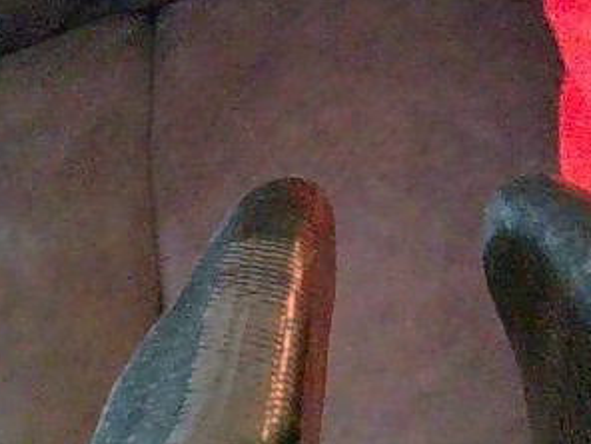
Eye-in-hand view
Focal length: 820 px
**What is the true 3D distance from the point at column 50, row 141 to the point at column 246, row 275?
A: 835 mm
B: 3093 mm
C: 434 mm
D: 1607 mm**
C

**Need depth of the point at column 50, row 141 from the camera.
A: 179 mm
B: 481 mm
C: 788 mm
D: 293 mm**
B

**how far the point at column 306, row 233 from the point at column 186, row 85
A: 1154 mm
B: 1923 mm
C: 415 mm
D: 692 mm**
C

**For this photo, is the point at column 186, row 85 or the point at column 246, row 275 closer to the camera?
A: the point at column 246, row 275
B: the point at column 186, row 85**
A

